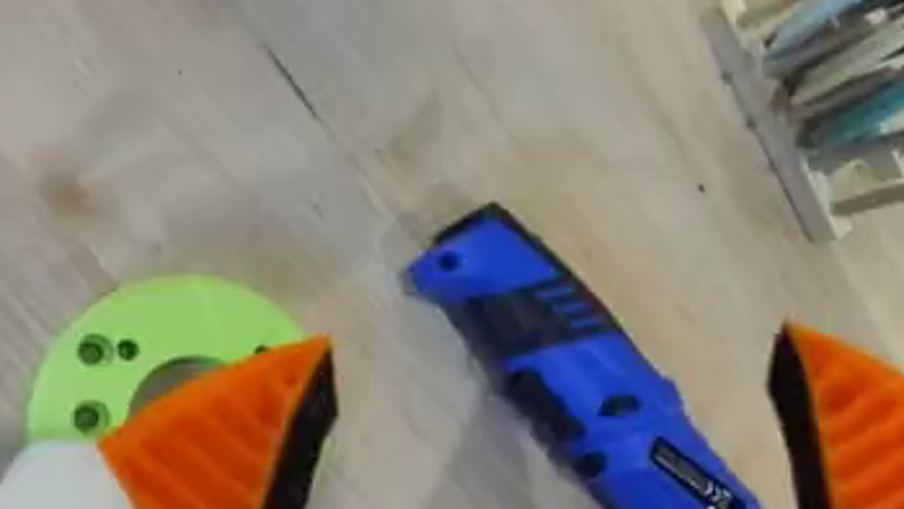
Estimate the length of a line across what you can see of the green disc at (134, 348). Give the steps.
Actual size: about 6.9 cm
Edges: (30, 400), (250, 292)
Size in pixels = sqrt((250 - 30)^2 + (400 - 292)^2) = 245 px
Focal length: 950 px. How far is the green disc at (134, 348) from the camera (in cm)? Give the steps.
Distance from the camera = focal length * actual size / size in pixels = 950 * 6.9 / 245 = 26.8 cm
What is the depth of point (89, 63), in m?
0.30
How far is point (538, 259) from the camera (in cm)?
33.5
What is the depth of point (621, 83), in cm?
41.5
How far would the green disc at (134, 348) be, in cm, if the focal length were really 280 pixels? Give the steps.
Distance from the camera = focal length * actual size / size in pixels = 280 * 6.9 / 245 = 7.9 cm
